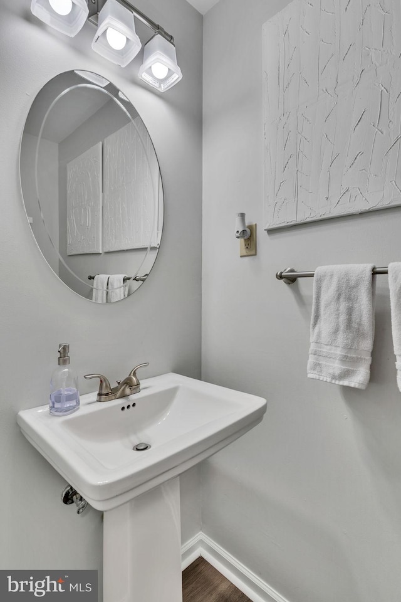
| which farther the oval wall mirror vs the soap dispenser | the oval wall mirror |
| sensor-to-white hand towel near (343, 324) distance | 39 in |
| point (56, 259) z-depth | 41 in |
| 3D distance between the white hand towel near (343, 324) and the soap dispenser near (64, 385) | 30 in |
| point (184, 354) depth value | 56 in |
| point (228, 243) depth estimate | 54 in |
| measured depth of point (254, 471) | 51 in |
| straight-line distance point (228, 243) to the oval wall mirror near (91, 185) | 20 in |
